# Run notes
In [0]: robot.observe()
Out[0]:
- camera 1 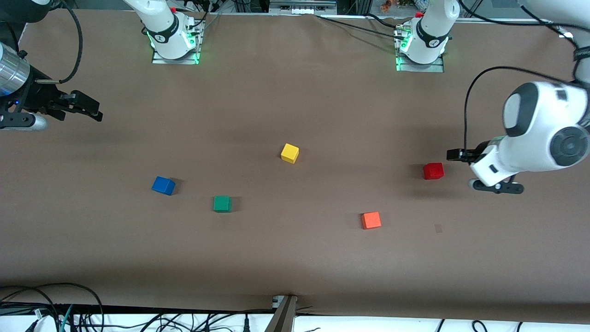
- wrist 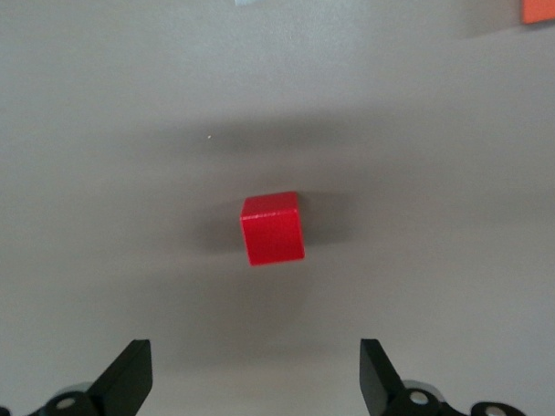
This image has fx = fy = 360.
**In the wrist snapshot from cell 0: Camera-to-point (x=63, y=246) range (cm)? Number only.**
35.5

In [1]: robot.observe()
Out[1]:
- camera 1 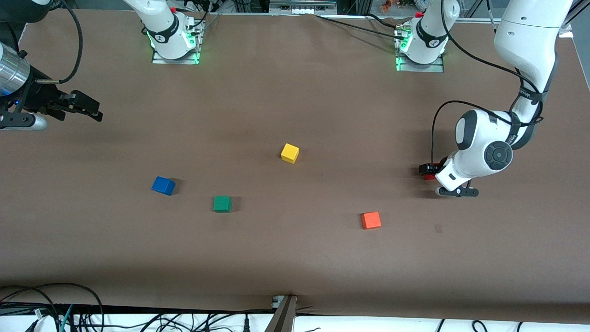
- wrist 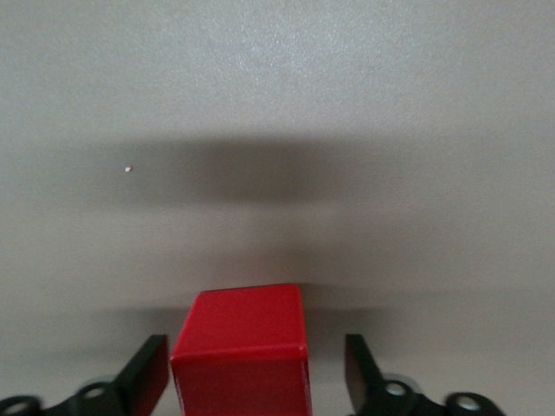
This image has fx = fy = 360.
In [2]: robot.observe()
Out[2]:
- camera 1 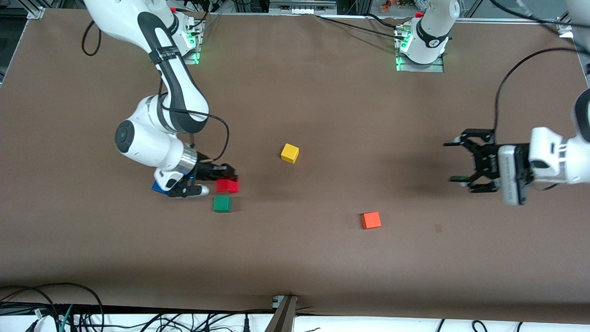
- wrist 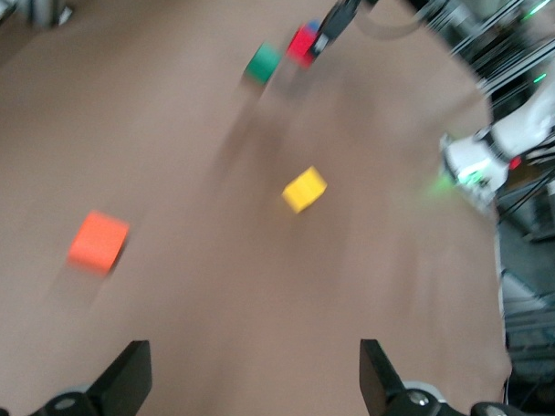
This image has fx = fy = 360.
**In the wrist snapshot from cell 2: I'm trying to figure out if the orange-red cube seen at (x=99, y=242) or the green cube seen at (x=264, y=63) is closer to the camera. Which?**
orange-red cube

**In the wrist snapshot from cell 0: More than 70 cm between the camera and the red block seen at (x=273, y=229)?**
No

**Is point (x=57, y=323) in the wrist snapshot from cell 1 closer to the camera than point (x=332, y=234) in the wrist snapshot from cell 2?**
Yes

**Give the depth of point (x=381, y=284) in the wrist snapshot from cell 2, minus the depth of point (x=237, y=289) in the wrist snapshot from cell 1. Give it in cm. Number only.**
55.8

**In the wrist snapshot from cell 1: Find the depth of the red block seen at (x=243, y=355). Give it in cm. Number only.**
12.7

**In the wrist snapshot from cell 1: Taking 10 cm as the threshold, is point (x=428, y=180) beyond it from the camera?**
Yes

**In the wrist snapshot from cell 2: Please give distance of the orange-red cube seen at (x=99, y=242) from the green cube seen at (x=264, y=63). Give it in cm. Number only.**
49.3

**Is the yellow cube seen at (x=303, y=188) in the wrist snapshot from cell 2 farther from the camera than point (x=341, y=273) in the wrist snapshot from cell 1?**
Yes

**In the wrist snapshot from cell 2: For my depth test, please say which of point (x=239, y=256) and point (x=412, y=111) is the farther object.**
point (x=412, y=111)

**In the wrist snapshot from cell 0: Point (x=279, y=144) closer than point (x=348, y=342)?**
Yes

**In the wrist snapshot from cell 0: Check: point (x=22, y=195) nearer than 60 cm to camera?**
Yes

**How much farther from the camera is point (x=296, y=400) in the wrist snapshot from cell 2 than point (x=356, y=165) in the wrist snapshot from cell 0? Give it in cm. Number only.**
19.8

